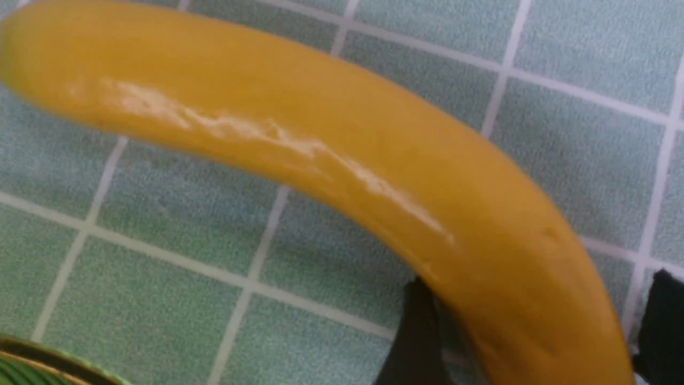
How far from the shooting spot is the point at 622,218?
0.443 ft

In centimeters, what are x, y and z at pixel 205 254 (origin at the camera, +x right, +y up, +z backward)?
(-4.0, -1.5, -13.3)

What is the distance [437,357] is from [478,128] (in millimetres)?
78

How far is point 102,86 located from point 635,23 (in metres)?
0.148

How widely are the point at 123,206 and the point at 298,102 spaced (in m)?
0.066

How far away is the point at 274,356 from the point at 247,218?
0.124 feet

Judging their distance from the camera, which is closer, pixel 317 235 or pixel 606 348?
pixel 606 348

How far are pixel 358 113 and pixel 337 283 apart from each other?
0.048 m

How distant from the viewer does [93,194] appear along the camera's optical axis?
0.452 feet

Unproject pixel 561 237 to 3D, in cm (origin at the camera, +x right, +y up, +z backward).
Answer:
(4.5, -0.8, -10.4)

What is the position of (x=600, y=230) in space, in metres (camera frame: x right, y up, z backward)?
(0.069, -0.008, -0.135)

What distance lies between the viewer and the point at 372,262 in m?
0.130

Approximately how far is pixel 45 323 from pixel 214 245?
0.048 m

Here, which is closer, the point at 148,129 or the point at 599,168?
the point at 148,129

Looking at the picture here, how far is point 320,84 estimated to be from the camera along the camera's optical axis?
0.348 feet

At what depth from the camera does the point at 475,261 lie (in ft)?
0.332

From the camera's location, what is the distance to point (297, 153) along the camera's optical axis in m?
0.104

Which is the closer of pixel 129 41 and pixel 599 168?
pixel 129 41

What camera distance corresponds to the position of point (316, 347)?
0.127 metres

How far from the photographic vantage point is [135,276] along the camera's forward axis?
132 mm

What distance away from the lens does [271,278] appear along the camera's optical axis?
0.132 meters
